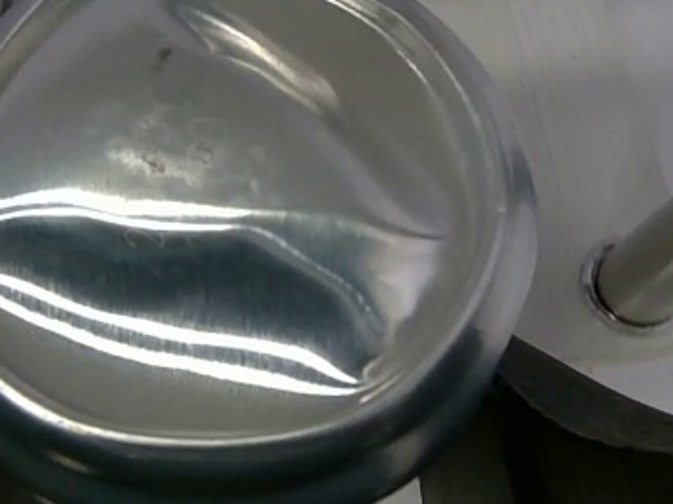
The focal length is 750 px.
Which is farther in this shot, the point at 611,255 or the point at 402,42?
the point at 611,255

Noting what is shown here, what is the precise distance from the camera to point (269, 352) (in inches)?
3.21

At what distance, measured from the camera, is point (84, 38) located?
9.4 cm

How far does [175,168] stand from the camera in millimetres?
88

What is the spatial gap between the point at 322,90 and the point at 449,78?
0.016 metres

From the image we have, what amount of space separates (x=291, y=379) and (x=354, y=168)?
2.6 cm

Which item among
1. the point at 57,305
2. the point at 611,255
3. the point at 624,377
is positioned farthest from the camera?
the point at 624,377

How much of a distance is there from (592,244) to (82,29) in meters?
0.184

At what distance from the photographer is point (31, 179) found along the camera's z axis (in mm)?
86

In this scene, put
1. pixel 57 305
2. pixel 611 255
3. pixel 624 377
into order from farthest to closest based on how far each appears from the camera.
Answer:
pixel 624 377
pixel 611 255
pixel 57 305

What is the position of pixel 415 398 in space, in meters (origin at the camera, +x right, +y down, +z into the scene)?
(0.008, 0.015, 0.082)

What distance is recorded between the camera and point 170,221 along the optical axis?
8.5cm

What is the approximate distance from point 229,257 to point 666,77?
30.5 cm

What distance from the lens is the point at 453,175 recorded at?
0.300ft

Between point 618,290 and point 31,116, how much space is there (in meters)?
0.177

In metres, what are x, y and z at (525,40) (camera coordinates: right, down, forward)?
(0.066, -0.074, 0.263)

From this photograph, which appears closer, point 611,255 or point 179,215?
point 179,215

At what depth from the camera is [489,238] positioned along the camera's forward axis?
0.291 ft

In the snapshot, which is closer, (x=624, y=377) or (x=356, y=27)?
(x=356, y=27)

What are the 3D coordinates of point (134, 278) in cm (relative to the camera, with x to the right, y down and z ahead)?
(-2.3, 0.3, 8.3)

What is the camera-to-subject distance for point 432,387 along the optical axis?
0.083 m

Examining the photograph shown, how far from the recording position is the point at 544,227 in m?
0.239
